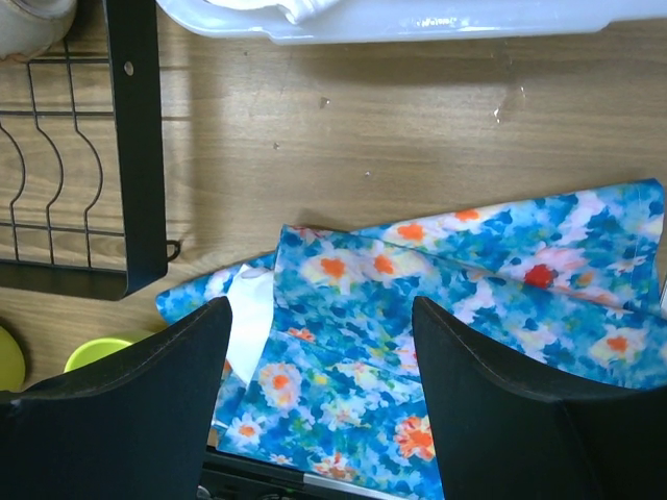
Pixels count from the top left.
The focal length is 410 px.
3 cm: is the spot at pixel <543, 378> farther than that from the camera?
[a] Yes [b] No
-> a
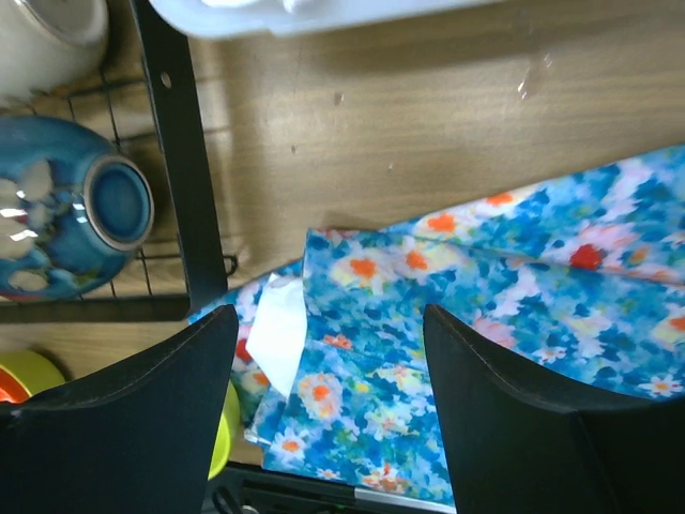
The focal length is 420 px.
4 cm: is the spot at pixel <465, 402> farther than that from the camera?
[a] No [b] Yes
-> b
